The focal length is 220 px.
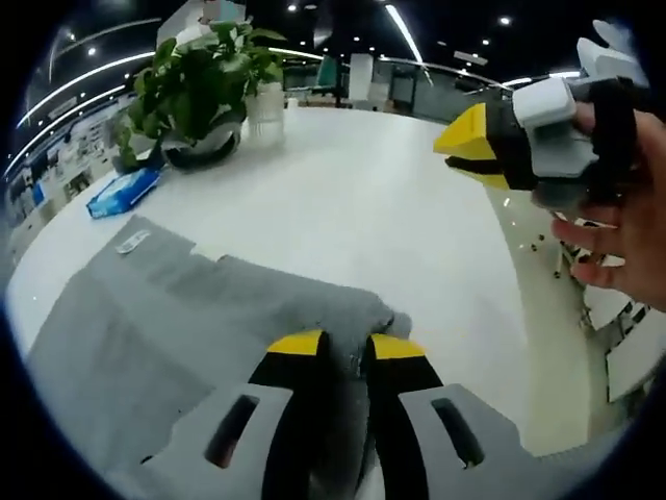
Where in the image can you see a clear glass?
(266,109)

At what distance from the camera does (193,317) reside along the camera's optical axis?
0.120 metres

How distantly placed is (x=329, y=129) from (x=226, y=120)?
361 millimetres

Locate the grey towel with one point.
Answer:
[157,334]

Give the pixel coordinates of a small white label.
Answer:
[132, 242]

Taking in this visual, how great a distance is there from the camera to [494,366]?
0.338 ft

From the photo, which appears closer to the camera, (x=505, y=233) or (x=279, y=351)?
(x=279, y=351)

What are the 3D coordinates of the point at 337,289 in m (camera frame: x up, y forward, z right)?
(-0.033, 0.149, -0.003)

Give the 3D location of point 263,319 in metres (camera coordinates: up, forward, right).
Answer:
(-0.049, 0.124, -0.049)

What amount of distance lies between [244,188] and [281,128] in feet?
0.765

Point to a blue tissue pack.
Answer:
(124, 193)

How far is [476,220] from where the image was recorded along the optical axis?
0.244 metres

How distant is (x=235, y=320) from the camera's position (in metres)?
0.122

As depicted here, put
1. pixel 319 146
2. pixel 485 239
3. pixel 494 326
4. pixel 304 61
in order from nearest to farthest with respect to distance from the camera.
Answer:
pixel 494 326 → pixel 485 239 → pixel 319 146 → pixel 304 61

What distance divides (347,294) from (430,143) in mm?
597

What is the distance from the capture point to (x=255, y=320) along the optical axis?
0.405 ft

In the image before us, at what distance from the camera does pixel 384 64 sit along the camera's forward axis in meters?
4.522

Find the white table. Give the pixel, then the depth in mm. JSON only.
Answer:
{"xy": [343, 219], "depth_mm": 227}

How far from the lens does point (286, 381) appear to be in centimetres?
6.8

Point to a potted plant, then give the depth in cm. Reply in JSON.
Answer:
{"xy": [198, 95], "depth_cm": 23.5}

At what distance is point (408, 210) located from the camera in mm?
248

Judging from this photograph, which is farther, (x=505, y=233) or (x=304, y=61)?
(x=304, y=61)

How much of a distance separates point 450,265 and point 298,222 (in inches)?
5.95
